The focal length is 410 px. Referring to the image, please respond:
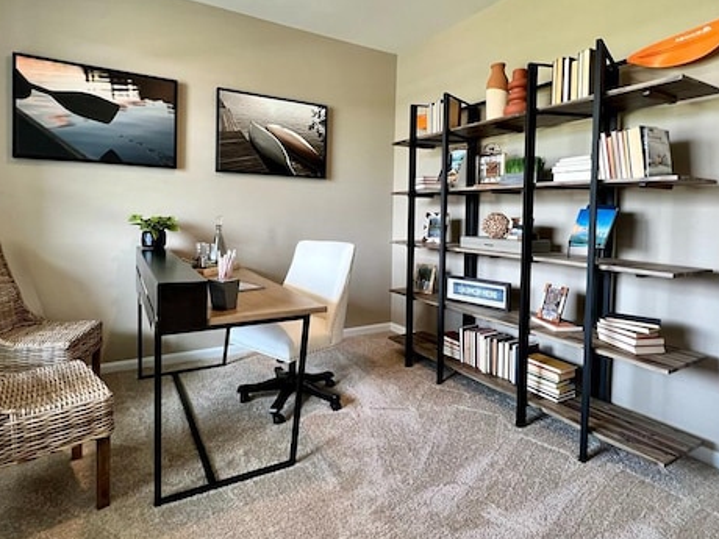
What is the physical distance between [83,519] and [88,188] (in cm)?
192

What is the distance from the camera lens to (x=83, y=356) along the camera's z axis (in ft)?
6.98

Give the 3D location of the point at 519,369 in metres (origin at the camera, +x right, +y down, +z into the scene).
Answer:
(0.83, 0.51, 2.24)

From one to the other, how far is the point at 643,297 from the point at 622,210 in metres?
0.46

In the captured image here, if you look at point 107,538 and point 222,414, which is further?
point 222,414

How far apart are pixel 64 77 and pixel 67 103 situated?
6.2 inches

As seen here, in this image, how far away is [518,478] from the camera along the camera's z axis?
184cm

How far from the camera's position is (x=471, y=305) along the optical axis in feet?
8.91

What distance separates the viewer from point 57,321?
8.05 feet

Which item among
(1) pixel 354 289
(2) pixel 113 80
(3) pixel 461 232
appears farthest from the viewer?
(1) pixel 354 289

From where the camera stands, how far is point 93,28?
241cm

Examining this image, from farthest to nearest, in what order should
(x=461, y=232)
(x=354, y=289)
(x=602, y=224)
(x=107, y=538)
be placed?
(x=354, y=289) → (x=461, y=232) → (x=602, y=224) → (x=107, y=538)

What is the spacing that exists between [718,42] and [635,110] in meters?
0.40

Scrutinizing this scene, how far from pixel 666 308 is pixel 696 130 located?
0.85m

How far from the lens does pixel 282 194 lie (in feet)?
10.6

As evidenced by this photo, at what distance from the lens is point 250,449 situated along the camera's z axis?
1944mm

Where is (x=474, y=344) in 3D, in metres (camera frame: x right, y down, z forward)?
(0.71, 0.46, 2.66)

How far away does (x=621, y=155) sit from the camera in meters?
1.86

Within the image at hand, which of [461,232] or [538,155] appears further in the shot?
[461,232]

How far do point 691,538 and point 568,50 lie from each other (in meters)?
2.38

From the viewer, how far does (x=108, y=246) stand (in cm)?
261

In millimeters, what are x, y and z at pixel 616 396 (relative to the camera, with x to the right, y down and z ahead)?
(1373, 669, 2334)

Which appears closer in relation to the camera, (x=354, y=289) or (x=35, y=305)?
(x=35, y=305)
